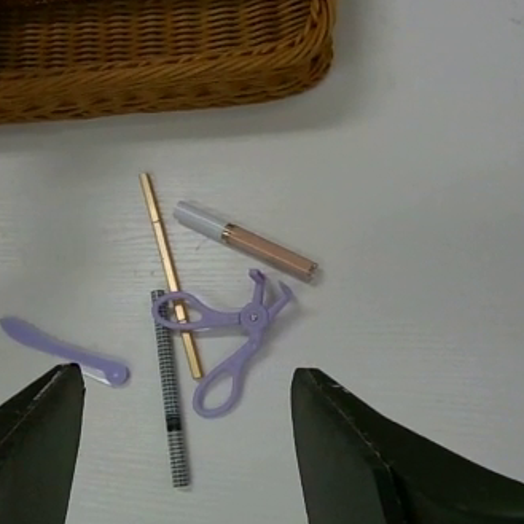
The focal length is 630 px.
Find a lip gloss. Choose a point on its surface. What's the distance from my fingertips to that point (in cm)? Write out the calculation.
Where the fingertips would meet: pixel (184, 380), depth ≈ 14.9 cm
Lip gloss: pixel (223, 231), depth ≈ 41.9 cm
Ahead = object depth − fingertip depth = 41.9 − 14.9 = 27.0 cm
Right of the fingertips ≈ 2.6 cm
Down from the fingertips ≈ -6.1 cm
Distance = √(ahead² + right² + down²) = √(27.0² + 2.6² + (-6.1)²) = 27.8 cm
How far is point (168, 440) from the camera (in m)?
0.404
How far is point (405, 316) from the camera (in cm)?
39.1
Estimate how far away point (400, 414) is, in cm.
37.8
